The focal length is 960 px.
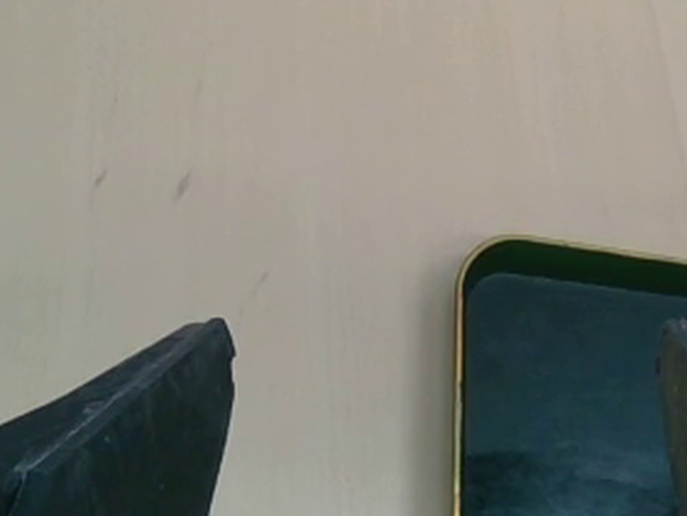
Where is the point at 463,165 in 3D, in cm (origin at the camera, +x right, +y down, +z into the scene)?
(5.7, -4.4, 45.1)

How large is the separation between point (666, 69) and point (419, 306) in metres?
0.206

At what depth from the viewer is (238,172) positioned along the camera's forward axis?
1.406 feet

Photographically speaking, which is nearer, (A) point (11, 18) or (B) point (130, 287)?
(B) point (130, 287)

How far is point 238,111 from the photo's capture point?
1.449 feet

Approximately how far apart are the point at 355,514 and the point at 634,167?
0.732 ft

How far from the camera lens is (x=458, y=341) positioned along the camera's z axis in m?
0.399

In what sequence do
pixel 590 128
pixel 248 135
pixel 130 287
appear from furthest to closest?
pixel 590 128, pixel 248 135, pixel 130 287

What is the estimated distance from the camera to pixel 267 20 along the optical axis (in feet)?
1.525

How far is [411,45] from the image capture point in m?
0.475

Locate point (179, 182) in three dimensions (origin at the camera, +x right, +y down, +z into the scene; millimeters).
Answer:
(-69, -33, 422)

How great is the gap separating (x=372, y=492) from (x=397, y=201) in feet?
0.430

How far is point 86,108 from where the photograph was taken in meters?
0.429

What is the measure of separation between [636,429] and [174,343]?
31.9cm

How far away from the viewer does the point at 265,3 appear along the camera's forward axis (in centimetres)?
46.9

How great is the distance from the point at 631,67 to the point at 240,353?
261mm

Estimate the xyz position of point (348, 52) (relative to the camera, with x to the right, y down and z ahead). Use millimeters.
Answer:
(3, -100, 466)

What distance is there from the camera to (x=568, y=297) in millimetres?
431

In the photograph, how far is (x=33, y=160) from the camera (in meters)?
0.415

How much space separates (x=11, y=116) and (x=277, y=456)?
7.15 inches

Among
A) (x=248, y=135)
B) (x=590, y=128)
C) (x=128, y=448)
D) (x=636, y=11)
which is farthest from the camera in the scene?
(x=636, y=11)

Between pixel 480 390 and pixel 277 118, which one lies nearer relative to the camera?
pixel 480 390
